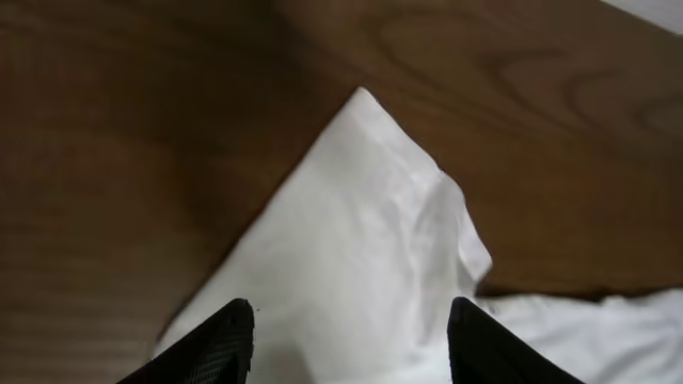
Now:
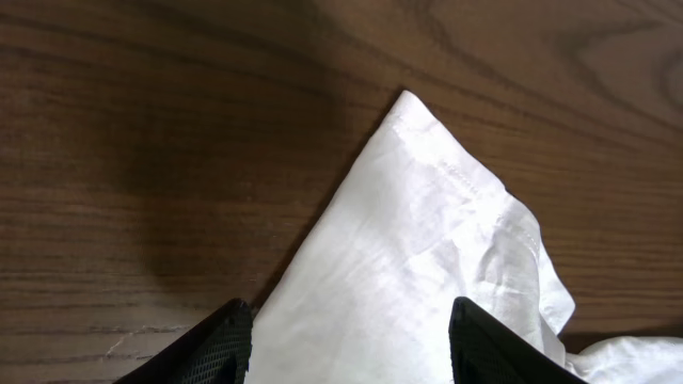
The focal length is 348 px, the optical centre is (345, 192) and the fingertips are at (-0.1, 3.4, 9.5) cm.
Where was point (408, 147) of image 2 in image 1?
[361, 129]
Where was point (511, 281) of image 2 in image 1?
[439, 235]
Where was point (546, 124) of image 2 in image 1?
[471, 120]
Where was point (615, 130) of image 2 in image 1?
[527, 128]
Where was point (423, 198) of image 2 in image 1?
[372, 168]
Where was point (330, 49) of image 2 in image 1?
[303, 55]
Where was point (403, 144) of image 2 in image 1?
[358, 126]
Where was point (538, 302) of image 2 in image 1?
[458, 251]
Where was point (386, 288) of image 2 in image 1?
[341, 231]
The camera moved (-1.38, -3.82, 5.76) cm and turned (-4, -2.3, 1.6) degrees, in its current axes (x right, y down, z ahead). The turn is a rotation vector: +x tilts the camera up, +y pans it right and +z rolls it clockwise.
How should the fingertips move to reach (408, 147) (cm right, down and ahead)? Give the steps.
Match in image 1: (361, 129)
Lens distortion: small
Corrected for the turn = (361, 129) rotated by (4, 2.3, -1.6) degrees = (373, 103)
Parallax in y = 103 − 147 = -44 px
Pixels from centre = 103 − 192 = -89 px
Depth = (focal length × move down − pixels from centre × move ahead) / parallax = (348 × (-3.82) − (-89) × 5.76) / (-44) = (-1329.36 − (-512.64)) / (-44) = -816.72 / (-44) = 18.6 cm
Right of the camera = (x − centre x) × depth / focal length = (408 − 345) × 18.6 / 348 = 3.4 cm
Down from the camera = (y − centre y) × depth / focal length = (147 − 192) × 18.6 / 348 = -2.4 cm
Offset = (right, down, depth) − fingertips = (3.4, -2.4, 18.6) − (-0.1, 3.4, 9.5) = (3.5, -5.8, 9.1) cm
Between the fingers? no
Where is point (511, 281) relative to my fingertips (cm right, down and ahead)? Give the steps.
Match in image 1: (439, 235)
Lens distortion: small
Corrected for the turn = (439, 235) rotated by (4, 2.3, -1.6) degrees = (454, 208)
Parallax in y = 208 − 281 = -73 px
Pixels from centre = 208 − 192 = 16 px
Depth = (focal length × move down − pixels from centre × move ahead) / parallax = (348 × (-3.82) − 16 × 5.76) / (-73) = (-1329.36 − 92.16) / (-73) = -1421.52 / (-73) = 19.5 cm
Right of the camera = (x − centre x) × depth / focal length = (511 − 345) × 19.5 / 348 = 9.3 cm
Down from the camera = (y − centre y) × depth / focal length = (281 − 192) × 19.5 / 348 = 5.0 cm
Offset = (right, down, depth) − fingertips = (9.3, 5.0, 19.5) − (-0.1, 3.4, 9.5) = (9.4, 1.6, 10.0) cm
Between the fingers? no
